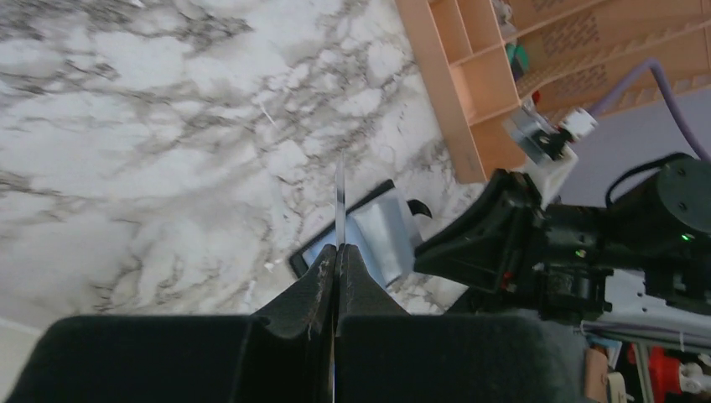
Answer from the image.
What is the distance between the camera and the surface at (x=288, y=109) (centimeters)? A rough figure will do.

I'd estimate 34 centimetres.

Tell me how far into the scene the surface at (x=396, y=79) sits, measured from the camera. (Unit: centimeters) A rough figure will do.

Maybe 45 centimetres.

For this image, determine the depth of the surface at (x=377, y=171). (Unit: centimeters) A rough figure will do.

Approximately 42 centimetres.

